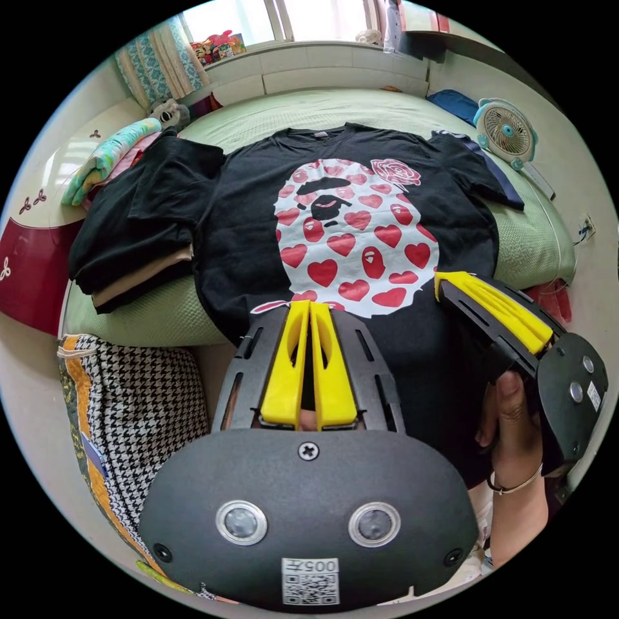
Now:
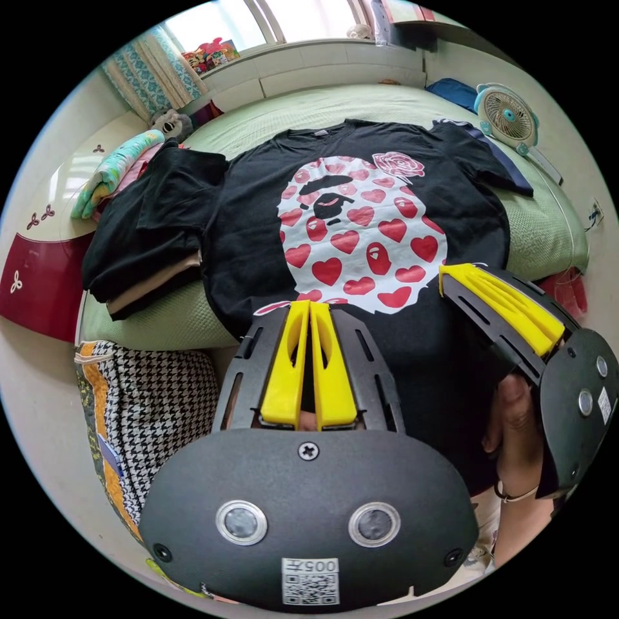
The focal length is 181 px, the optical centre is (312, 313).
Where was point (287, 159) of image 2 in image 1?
moved
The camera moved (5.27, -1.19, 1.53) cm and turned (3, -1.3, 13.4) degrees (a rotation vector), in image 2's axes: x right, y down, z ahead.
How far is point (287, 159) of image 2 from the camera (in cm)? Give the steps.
Same point in image 1: it moved, so can't triangulate
Depth ≈ 28.2 cm
